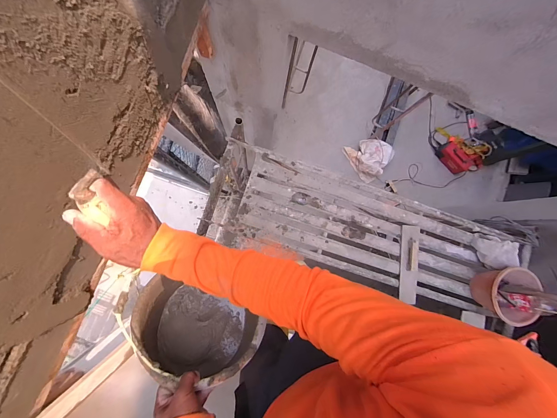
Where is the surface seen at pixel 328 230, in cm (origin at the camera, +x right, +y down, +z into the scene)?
(26.6, 11.2, 135.0)

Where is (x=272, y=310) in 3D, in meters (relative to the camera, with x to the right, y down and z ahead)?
(-0.009, 0.146, 0.369)

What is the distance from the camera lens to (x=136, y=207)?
0.327 meters

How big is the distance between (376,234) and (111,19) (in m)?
1.306

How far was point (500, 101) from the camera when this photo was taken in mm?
787

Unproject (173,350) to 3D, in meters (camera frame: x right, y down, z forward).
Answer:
(-0.250, 0.338, 0.614)

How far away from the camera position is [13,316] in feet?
1.595

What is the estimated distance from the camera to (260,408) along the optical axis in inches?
21.71

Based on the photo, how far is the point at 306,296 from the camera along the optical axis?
357mm

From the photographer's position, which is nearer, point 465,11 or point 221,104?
point 465,11

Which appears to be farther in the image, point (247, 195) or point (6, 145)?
point (247, 195)

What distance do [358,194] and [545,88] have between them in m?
0.783

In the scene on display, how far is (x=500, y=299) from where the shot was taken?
1.186 meters

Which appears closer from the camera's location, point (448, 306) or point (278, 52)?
point (278, 52)

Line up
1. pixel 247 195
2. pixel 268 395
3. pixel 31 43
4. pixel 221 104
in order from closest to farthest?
pixel 31 43
pixel 268 395
pixel 247 195
pixel 221 104

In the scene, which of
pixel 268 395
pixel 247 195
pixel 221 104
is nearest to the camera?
pixel 268 395

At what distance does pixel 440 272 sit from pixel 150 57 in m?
1.554

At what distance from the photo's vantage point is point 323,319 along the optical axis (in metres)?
0.320

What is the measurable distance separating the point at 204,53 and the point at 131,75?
0.575m

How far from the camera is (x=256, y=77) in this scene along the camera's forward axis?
3.729ft

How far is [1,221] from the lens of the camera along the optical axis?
0.398 meters

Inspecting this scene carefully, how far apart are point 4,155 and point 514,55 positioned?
107.5 cm

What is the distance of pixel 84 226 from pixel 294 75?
2.692 meters
